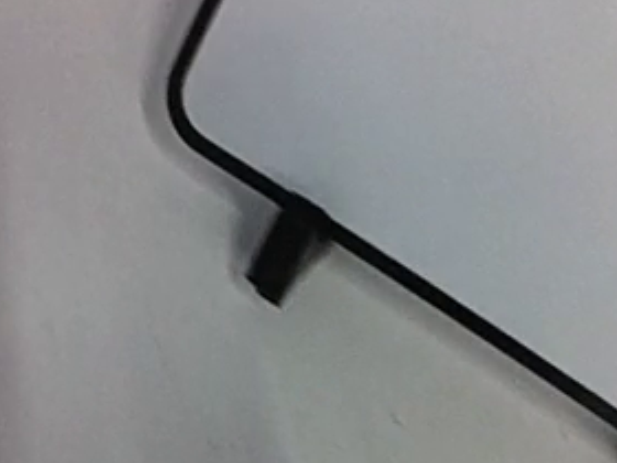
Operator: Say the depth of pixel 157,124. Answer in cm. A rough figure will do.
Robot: Seen from the camera, pixel 157,124 lies at a depth of 27 cm.
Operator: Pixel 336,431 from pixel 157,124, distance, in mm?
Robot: distance from pixel 336,431 to pixel 157,124 is roughly 130 mm
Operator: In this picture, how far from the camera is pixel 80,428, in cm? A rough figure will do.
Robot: In camera coordinates, pixel 80,428 has a depth of 21 cm.
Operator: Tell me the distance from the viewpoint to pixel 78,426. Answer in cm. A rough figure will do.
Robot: From where the picture was taken, pixel 78,426 is about 21 cm away.
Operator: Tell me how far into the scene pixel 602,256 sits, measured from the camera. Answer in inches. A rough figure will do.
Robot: Relative to the camera, pixel 602,256 sits at a depth of 8 in.
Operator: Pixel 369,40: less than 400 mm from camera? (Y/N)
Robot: Y.
